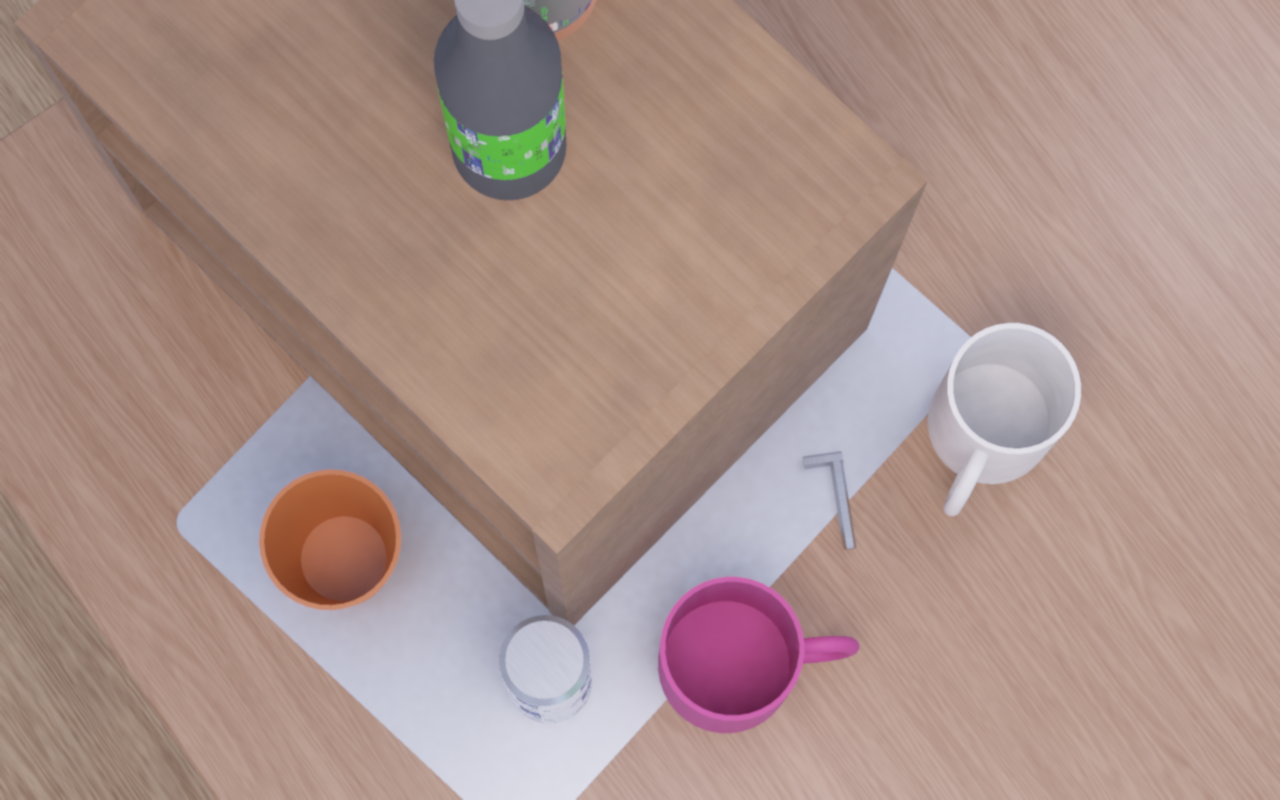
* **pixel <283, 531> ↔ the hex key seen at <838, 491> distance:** 1.1 ft
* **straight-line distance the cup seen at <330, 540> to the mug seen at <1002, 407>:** 1.4 ft
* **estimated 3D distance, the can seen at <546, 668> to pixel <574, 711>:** 0.4 ft
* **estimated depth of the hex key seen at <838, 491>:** 5.7 ft
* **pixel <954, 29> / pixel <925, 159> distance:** 0.3 ft
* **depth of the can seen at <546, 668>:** 5.2 ft
